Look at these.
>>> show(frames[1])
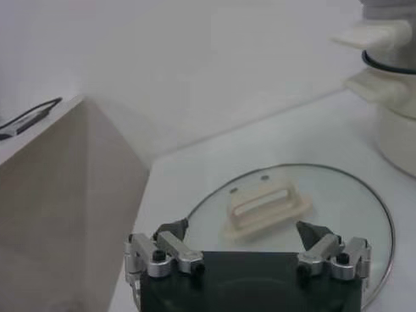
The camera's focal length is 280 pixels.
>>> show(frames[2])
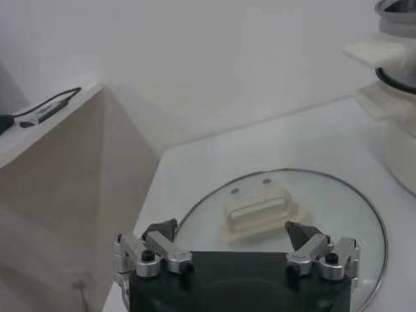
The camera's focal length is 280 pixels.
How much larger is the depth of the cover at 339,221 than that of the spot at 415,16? 117 millimeters
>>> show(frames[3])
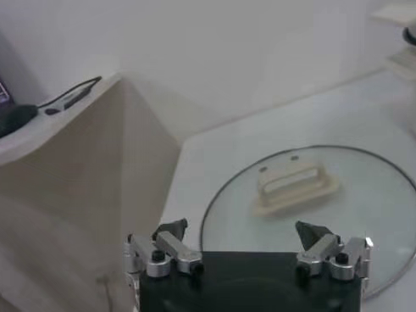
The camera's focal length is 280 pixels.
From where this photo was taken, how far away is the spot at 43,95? 700 millimeters
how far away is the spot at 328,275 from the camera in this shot 141 millimeters
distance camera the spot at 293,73 613 millimeters
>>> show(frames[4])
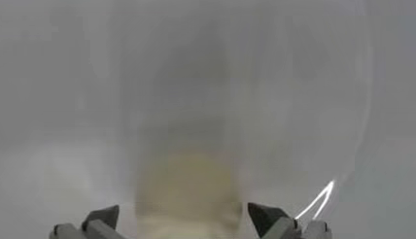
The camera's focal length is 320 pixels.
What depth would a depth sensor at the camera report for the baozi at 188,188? 244 millimeters
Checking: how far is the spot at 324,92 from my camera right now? 257 millimeters
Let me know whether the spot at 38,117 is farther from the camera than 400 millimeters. no
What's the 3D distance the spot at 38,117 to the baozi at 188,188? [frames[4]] 121 millimeters
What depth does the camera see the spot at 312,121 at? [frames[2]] 575 millimeters
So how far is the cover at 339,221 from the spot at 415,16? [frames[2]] 235 millimeters
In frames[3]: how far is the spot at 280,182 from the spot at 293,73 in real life 364 millimeters
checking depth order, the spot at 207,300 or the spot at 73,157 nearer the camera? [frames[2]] the spot at 207,300
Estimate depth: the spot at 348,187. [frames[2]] 387 millimeters
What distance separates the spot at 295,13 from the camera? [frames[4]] 247 millimeters
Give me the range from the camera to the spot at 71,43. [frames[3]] 631 millimeters
